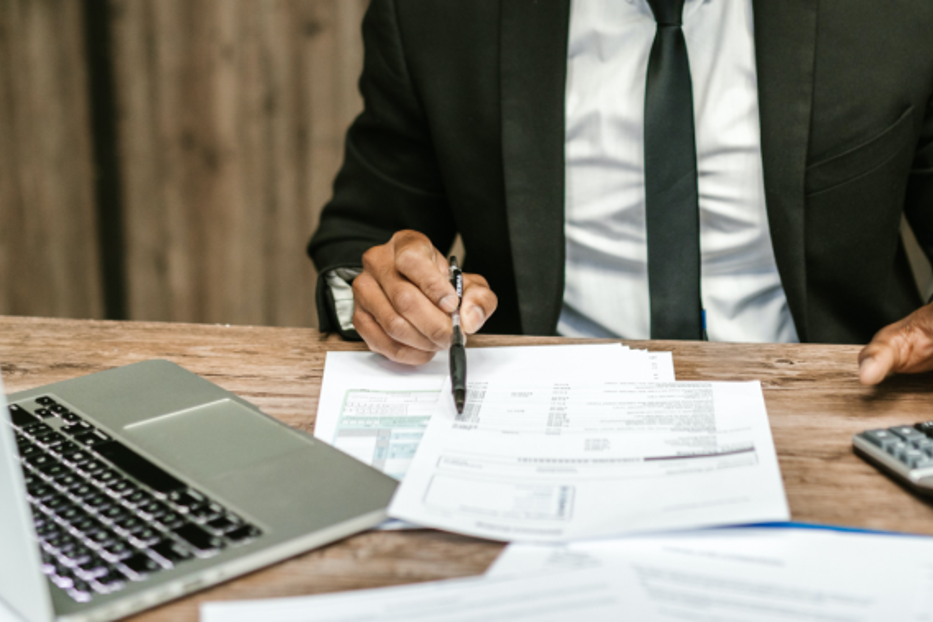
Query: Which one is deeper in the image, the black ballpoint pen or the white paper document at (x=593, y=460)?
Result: black ballpoint pen
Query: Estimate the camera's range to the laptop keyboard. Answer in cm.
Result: 73.8
